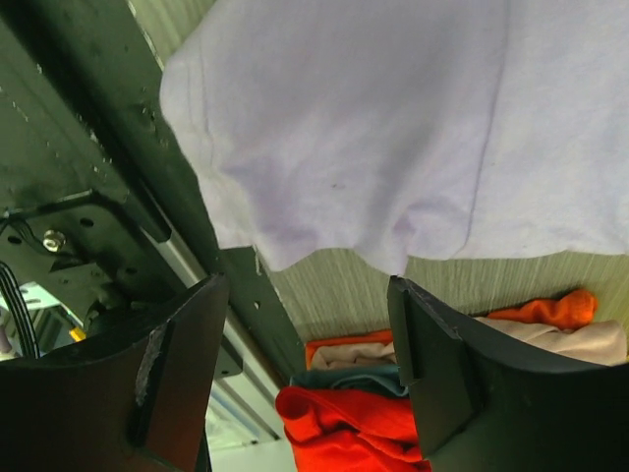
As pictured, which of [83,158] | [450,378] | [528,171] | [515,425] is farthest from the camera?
[528,171]

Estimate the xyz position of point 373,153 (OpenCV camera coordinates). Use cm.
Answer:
(2.8, -4.0, 18.9)

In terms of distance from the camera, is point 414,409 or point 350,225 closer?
point 414,409

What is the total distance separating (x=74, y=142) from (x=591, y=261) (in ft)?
1.074

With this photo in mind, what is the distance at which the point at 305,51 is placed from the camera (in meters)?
0.151

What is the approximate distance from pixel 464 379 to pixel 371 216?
145mm

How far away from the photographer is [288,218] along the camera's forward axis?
0.213m

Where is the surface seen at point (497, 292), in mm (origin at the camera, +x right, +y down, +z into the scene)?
(138, 43, 291)

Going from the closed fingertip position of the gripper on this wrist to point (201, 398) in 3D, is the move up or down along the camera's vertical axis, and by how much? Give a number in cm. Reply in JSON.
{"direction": "down", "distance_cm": 3.1}

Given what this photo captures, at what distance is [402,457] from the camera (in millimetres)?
279

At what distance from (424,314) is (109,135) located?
6.40 inches

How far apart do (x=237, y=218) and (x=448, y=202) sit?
117 mm

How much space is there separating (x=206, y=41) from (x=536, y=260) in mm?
246

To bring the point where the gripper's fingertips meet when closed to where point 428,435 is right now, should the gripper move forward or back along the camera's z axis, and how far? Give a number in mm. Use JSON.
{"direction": "back", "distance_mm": 46}

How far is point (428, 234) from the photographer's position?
0.759 feet

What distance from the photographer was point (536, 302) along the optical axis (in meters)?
0.300

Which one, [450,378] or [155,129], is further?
[155,129]

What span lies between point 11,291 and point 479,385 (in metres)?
0.232

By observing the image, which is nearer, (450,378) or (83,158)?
(450,378)

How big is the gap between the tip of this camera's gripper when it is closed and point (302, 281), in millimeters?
110

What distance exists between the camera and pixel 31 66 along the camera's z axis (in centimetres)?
14.6

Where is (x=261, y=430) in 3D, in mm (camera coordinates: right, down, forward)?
(-64, 231, 454)

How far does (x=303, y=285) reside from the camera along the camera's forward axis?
10.28 inches

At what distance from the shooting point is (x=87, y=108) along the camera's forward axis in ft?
0.553

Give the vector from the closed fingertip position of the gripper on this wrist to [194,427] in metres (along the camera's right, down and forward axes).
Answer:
(-0.032, 0.037, -0.041)

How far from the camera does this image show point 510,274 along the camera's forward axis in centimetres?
27.5

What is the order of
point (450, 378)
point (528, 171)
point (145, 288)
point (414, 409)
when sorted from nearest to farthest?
point (450, 378) < point (414, 409) < point (528, 171) < point (145, 288)
